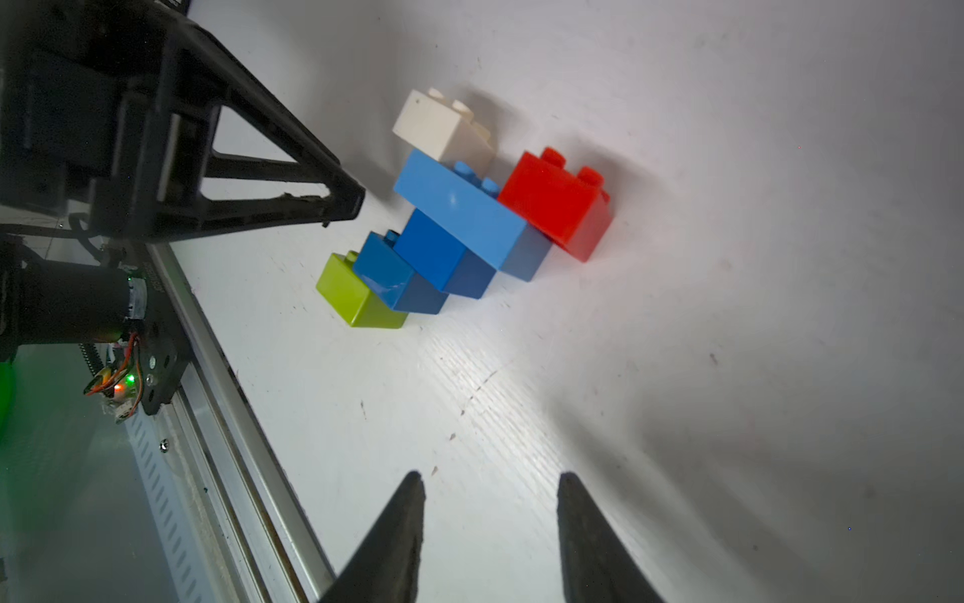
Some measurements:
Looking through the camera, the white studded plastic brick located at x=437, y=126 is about 5 inches away.
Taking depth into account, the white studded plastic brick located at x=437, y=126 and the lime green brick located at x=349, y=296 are 3 inches apart.
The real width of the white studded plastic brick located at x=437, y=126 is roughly 1 inch.
